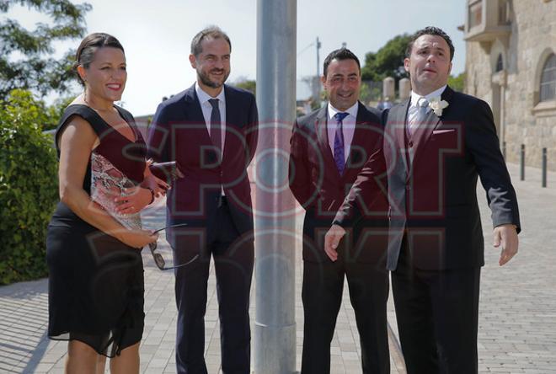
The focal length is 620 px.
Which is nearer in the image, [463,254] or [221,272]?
[463,254]

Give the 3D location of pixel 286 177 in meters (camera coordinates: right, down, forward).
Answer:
(0.05, -0.06, 3.80)

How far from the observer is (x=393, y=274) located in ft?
10.7

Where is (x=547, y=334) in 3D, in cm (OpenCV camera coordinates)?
(219, 120, 502)

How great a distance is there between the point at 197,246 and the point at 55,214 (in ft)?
3.14

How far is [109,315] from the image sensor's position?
2.91 meters

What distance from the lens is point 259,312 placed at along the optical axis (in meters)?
3.89

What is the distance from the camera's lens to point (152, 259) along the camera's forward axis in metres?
7.88

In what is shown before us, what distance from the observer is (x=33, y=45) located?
49.7 feet

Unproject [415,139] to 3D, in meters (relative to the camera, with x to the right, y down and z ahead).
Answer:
(0.69, -0.24, 3.11)

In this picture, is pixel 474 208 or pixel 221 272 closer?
pixel 474 208

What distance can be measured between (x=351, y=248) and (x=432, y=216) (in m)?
0.58

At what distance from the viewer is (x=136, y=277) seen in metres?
3.05

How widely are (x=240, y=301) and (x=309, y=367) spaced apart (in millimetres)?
556

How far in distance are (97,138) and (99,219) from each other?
0.37 m

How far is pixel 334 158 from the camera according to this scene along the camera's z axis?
349cm

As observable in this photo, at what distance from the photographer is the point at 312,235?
3.53 m

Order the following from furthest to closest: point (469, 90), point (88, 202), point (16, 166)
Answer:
point (469, 90), point (16, 166), point (88, 202)

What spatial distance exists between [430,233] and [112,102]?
1.67m

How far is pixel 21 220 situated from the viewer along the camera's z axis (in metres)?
6.31

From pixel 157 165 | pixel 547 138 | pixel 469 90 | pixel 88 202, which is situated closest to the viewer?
pixel 88 202

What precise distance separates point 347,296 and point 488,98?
23609mm

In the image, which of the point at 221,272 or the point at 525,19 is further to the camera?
the point at 525,19
